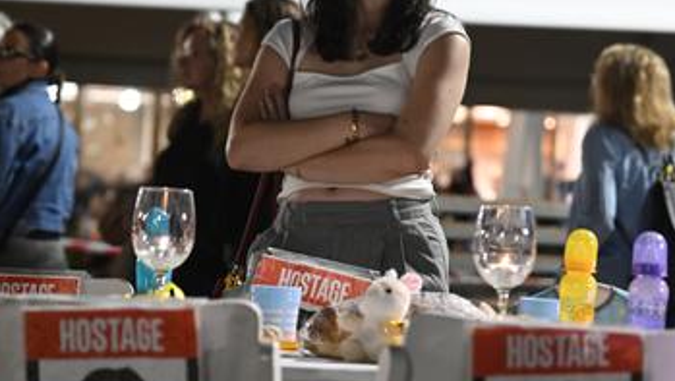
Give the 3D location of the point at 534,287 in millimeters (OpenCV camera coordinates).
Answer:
(817, 400, 7372)

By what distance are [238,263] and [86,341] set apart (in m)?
1.28

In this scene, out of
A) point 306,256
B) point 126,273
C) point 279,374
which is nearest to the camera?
point 279,374

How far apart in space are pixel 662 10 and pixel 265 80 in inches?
166

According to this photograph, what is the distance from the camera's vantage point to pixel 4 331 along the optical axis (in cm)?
231

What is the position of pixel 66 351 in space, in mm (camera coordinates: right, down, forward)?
(-347, 206, 2275)

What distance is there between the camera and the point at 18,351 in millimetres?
2305

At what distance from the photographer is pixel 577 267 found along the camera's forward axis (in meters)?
2.84

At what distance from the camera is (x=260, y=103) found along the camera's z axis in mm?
3236

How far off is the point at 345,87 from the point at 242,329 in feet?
3.30

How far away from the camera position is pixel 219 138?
4680mm

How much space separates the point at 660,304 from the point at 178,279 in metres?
1.96

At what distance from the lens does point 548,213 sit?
7730 mm

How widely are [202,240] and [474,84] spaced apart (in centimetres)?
448

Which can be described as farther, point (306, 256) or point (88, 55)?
point (88, 55)

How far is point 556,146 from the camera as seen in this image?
662 inches

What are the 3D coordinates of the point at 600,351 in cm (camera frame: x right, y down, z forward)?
(34, 21, 230)

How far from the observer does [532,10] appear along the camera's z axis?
7087mm

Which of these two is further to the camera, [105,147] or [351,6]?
[105,147]

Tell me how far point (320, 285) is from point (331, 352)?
28 cm

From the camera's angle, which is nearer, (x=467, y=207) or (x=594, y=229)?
(x=594, y=229)

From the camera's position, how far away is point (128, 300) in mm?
2406

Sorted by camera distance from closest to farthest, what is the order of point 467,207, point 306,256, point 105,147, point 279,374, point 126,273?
point 279,374, point 306,256, point 126,273, point 467,207, point 105,147
